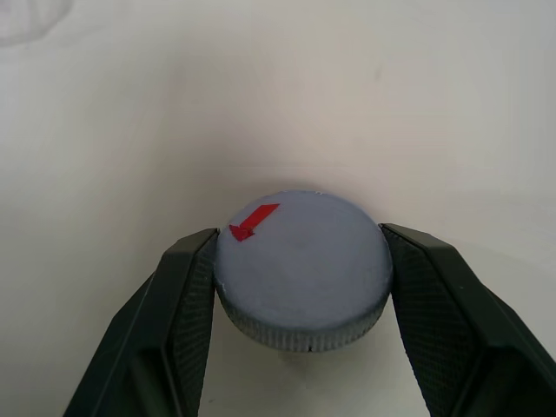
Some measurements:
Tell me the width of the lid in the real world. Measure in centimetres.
4.4 centimeters
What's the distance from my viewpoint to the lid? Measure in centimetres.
About 8.4 centimeters from the camera.
